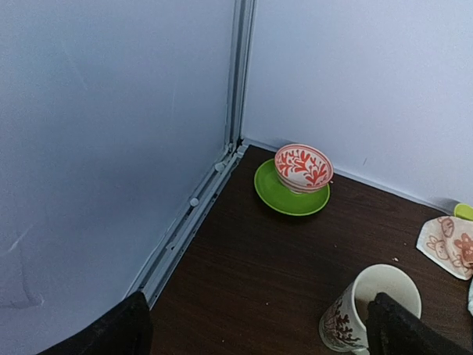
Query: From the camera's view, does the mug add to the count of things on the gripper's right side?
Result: yes
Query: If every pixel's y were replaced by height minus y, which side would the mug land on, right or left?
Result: right
